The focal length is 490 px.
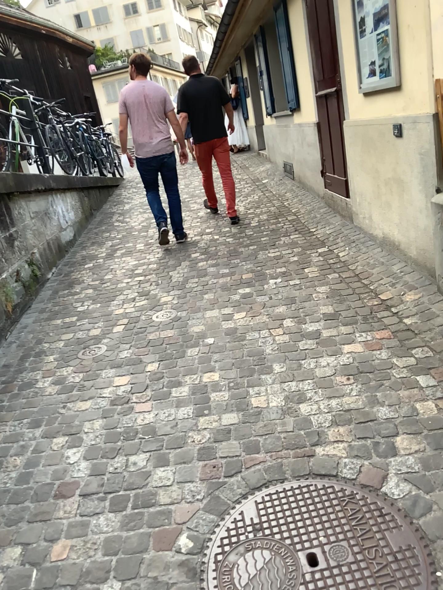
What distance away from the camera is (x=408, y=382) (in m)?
2.35

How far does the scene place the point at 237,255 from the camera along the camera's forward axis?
453cm

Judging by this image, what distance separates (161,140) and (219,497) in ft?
12.3

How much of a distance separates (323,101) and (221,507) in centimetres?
402

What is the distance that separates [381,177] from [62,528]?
305cm

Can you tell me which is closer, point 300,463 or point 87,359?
point 300,463

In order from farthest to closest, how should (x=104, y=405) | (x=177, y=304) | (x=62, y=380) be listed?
(x=177, y=304) > (x=62, y=380) > (x=104, y=405)

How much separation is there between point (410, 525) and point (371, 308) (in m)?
1.63

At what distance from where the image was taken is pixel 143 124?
4820 mm

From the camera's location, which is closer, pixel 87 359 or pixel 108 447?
pixel 108 447

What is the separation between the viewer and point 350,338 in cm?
281

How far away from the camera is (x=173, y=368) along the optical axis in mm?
2838

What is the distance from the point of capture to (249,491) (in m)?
1.90

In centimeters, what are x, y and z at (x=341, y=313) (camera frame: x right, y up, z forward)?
(75, -13, 311)

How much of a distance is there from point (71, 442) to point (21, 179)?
3.00 m

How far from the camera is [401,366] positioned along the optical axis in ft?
8.13

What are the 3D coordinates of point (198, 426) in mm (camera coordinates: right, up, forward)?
(-113, -630, 2318)

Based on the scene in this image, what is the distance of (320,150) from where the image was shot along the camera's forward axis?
498cm

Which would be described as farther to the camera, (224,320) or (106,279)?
(106,279)

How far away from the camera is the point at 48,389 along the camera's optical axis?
9.37ft

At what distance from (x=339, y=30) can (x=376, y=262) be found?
1.95 meters

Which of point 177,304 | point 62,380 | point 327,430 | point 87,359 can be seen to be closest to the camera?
point 327,430

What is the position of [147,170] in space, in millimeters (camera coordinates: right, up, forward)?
(-745, 1226, 4895)
